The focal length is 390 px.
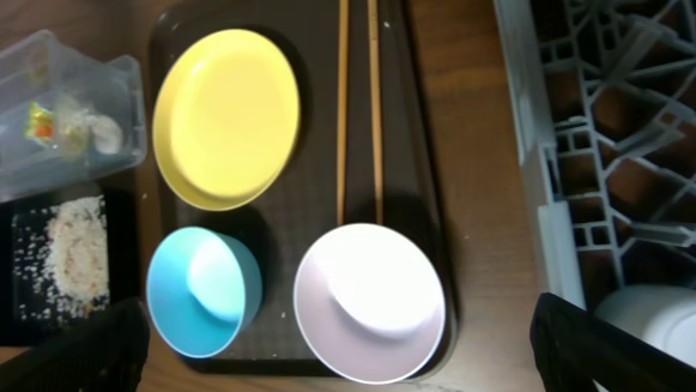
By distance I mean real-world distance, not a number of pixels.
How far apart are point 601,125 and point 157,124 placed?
0.415 metres

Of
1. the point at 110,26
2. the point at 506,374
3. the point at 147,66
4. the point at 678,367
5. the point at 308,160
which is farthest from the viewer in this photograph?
the point at 110,26

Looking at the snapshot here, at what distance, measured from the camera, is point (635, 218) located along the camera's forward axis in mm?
270

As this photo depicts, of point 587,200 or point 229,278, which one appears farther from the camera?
point 229,278

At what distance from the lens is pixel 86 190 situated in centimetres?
48.0

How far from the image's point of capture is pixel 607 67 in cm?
26.8

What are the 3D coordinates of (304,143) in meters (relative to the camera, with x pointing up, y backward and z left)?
(0.051, -0.371, 0.042)

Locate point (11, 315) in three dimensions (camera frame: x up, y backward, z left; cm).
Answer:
(-16.9, -52.6, 47.4)

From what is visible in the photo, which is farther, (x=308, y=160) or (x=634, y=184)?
(x=308, y=160)

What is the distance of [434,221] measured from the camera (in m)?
0.321

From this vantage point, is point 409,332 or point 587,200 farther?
point 409,332

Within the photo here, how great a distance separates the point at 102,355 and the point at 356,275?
272mm

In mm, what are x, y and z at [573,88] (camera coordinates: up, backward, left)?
(78, -283, -162)

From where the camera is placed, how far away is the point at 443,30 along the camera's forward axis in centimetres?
32.9

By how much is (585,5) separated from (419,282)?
234mm

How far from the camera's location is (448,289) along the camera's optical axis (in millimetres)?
314

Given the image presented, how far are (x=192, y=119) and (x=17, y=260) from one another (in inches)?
14.44

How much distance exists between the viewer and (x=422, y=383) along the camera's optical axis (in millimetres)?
323

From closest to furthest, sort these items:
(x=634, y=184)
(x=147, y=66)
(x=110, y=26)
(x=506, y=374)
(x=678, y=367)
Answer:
(x=678, y=367)
(x=634, y=184)
(x=506, y=374)
(x=147, y=66)
(x=110, y=26)

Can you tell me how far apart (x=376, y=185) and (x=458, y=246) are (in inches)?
3.31

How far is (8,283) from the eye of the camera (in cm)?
52.9

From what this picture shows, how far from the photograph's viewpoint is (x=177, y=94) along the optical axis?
419mm

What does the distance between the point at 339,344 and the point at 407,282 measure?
0.251ft
